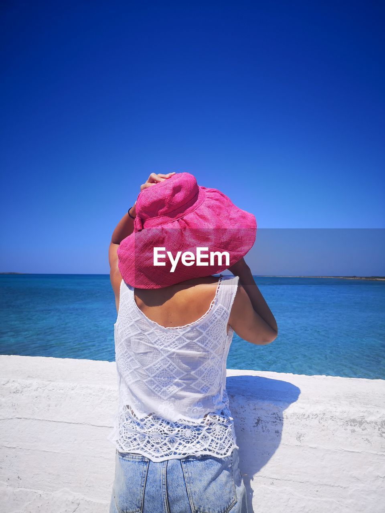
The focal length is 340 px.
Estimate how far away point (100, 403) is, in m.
1.467
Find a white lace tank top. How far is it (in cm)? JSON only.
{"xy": [173, 380], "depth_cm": 108.8}
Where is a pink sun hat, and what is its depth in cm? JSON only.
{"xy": [183, 233], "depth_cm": 104.5}
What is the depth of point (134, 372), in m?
1.128
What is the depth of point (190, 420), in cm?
108.7
